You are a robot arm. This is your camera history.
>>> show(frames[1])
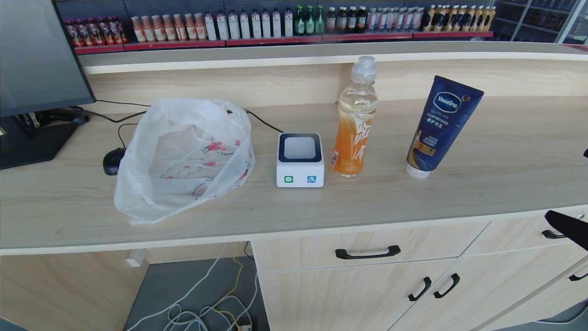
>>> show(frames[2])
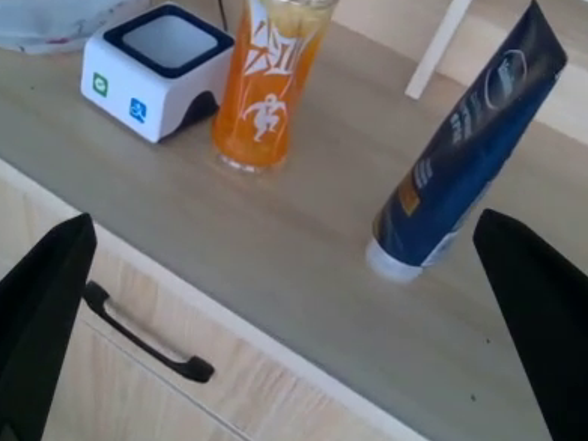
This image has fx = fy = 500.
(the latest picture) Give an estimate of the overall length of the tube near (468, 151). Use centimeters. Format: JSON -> {"result_cm": 19.5}
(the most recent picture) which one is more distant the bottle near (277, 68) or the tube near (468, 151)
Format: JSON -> {"result": "bottle"}
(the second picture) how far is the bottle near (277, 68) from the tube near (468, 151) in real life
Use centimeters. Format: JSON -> {"result_cm": 14.5}
